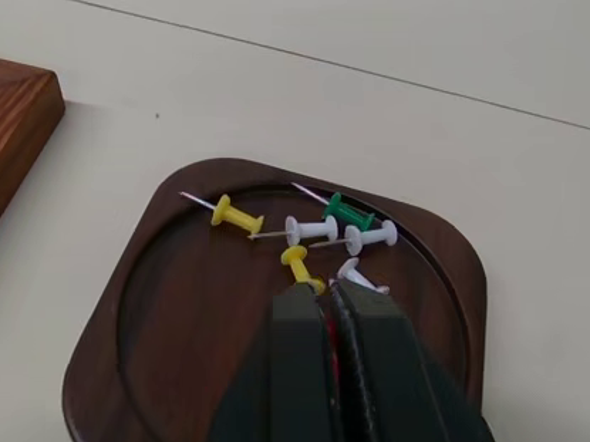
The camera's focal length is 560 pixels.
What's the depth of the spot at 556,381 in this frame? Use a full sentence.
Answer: In camera coordinates, the spot at 556,381 has a depth of 5.8 inches.
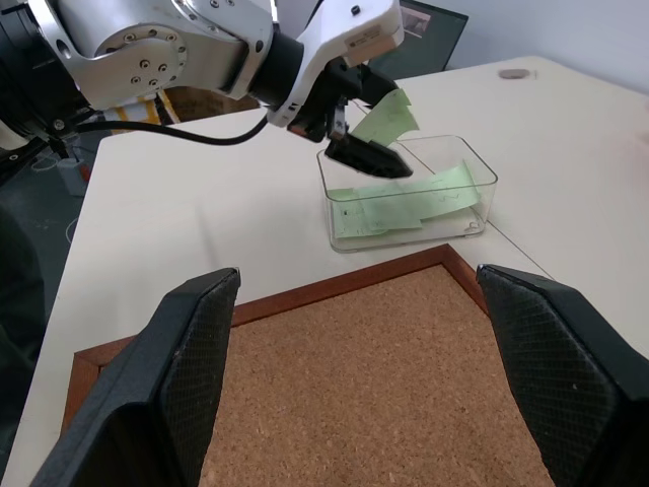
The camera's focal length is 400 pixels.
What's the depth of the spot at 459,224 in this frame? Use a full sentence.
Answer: In camera coordinates, the spot at 459,224 has a depth of 14.5 inches.
